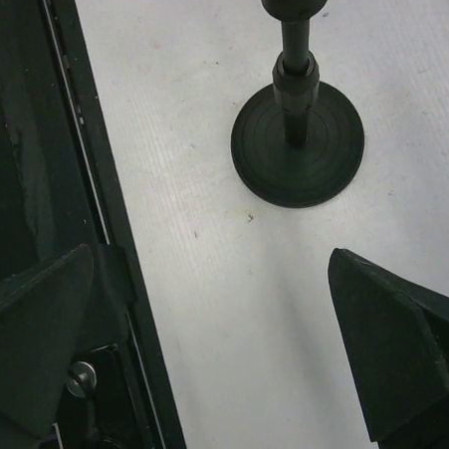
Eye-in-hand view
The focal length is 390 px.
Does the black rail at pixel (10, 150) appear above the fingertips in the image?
yes
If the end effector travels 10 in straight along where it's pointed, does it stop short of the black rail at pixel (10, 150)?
no
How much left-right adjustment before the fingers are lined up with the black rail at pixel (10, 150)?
8.0 in to the left
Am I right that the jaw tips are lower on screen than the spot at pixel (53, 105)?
yes
